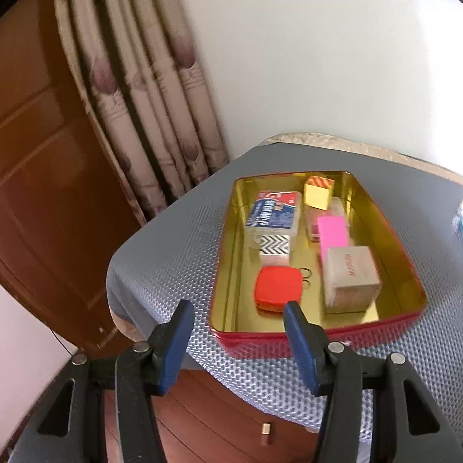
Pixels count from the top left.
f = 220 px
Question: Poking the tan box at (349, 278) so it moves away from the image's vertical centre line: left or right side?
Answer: Left.

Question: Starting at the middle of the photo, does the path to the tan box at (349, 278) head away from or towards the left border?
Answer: Away from.

